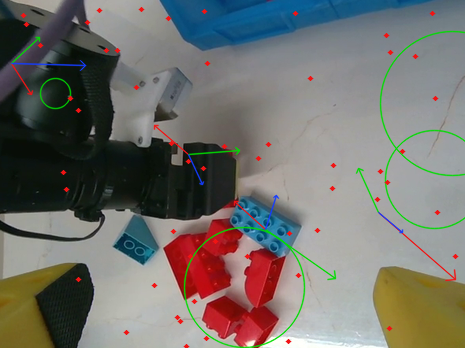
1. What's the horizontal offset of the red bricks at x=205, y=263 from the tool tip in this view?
1.0 inches to the left
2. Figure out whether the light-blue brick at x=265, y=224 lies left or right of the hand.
Right
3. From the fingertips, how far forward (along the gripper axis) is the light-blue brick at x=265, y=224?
Approximately 6.6 inches
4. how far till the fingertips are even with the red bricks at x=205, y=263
Approximately 6.8 inches
